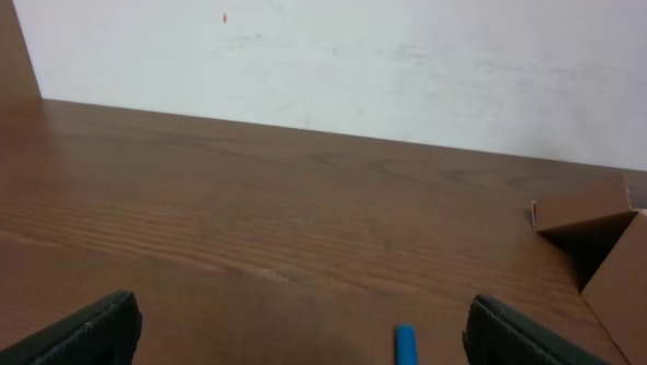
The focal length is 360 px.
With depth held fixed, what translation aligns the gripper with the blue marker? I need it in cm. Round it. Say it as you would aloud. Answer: Right by eight centimetres; down by fifteen centimetres
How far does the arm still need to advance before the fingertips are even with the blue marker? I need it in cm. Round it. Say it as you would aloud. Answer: Twelve centimetres
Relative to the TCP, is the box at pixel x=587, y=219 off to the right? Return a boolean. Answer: True
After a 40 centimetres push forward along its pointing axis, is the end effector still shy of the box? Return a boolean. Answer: False
